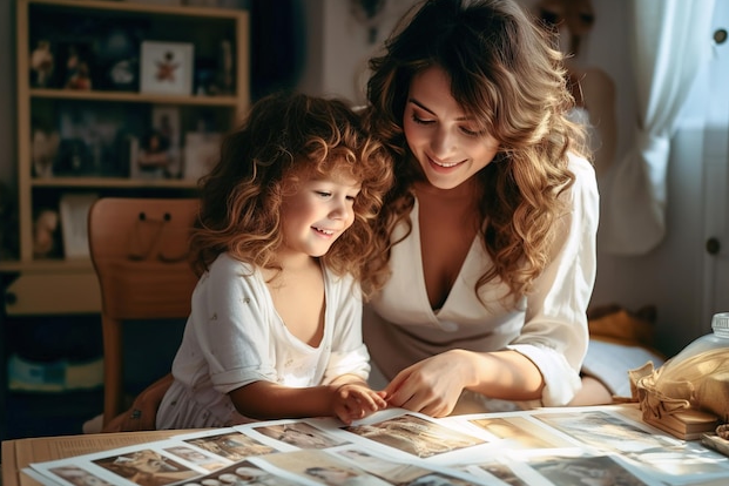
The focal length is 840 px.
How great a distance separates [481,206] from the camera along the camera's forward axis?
1.63m

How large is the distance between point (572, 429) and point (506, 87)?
1.83ft

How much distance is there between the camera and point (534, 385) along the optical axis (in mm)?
1430

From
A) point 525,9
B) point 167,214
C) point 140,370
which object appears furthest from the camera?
point 140,370

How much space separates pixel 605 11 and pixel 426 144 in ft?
6.71

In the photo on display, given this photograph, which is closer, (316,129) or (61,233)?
(316,129)

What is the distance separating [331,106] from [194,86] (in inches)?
88.7

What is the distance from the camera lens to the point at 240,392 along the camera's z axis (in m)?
1.33

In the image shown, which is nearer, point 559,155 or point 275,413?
point 275,413

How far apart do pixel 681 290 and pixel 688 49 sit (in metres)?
0.77

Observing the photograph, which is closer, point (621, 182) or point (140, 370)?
point (621, 182)

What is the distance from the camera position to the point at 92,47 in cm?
349

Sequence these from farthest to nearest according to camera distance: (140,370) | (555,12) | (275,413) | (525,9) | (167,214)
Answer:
(140,370) > (555,12) > (167,214) > (525,9) > (275,413)

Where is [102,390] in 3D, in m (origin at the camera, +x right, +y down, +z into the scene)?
(-1.04, 0.59, 3.33)

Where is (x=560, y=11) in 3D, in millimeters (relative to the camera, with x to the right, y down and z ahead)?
(754, -892, 3213)

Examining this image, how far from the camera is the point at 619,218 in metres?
2.85

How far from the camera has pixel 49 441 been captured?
3.47 ft

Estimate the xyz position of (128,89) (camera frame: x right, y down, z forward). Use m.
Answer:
(-0.98, -0.64, 3.47)

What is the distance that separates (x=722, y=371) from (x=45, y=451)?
0.90 metres

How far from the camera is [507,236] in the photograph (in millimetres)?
1570

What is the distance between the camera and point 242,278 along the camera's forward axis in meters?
1.37

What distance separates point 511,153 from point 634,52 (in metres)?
1.49

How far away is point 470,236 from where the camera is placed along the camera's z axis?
1654 millimetres
